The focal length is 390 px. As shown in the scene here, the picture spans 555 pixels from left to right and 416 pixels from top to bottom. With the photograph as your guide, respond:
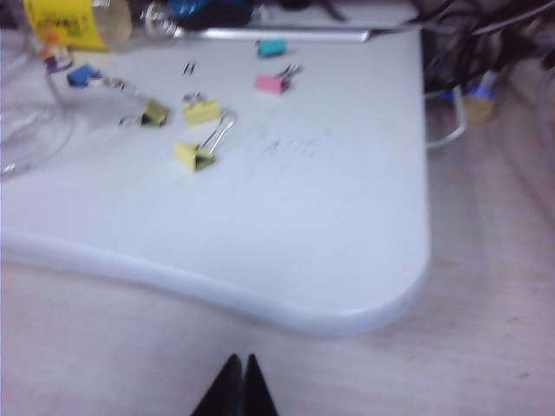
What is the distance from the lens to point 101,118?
1.033ft

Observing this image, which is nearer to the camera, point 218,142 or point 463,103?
point 218,142

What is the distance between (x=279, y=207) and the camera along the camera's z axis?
222 mm

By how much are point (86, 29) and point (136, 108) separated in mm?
150

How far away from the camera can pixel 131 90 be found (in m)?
0.351

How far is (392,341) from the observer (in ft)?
0.725

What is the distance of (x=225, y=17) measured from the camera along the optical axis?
437 millimetres

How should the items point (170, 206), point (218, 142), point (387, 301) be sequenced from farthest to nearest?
point (218, 142)
point (170, 206)
point (387, 301)

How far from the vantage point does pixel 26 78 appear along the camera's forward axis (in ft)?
0.838

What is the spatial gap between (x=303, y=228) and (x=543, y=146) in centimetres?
26.2

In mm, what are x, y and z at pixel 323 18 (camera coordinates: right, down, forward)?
(47, -214, 450)

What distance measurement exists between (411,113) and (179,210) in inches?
7.00

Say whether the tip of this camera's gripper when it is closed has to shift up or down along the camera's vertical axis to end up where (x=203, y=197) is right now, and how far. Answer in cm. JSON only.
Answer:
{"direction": "up", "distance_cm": 4.3}

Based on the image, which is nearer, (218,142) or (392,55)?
(218,142)

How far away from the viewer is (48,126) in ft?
1.027

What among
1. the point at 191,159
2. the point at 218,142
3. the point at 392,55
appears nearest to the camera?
the point at 191,159

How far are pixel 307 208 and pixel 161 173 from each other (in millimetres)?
100

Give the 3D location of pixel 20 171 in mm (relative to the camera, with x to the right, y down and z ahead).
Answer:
(-177, -24, 268)

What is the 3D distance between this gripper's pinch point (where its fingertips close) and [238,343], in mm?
138

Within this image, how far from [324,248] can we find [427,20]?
0.341 metres

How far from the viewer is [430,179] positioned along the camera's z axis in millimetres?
321

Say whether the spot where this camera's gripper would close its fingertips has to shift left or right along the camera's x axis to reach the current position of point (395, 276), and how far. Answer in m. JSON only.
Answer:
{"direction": "right", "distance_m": 0.061}

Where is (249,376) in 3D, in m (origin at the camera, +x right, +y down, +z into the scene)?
(-0.007, 0.037, 0.086)

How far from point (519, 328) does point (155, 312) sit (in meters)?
0.214

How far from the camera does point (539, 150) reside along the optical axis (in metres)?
0.341

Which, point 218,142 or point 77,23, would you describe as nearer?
point 218,142

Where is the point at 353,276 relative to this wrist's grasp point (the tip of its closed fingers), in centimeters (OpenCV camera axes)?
(4.2, -0.5, 8.8)
